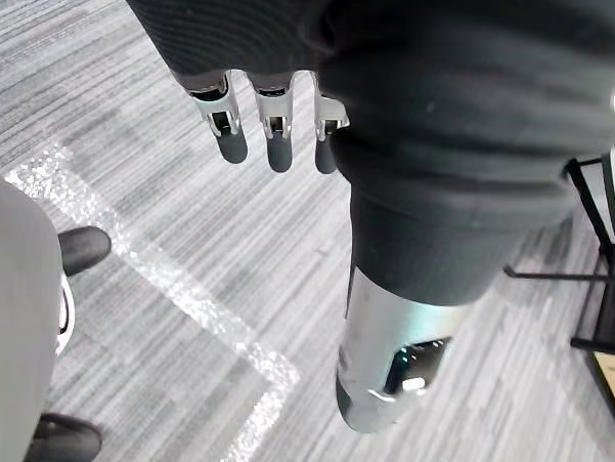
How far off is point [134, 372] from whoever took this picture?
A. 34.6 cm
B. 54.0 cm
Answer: B
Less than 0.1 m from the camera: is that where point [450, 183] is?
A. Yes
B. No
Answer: A
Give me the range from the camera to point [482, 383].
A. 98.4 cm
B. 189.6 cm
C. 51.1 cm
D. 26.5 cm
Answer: A
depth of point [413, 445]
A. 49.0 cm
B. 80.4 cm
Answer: B
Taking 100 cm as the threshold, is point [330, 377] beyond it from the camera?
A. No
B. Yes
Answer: A
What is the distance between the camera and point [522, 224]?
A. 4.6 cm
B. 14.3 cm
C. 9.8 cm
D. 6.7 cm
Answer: D
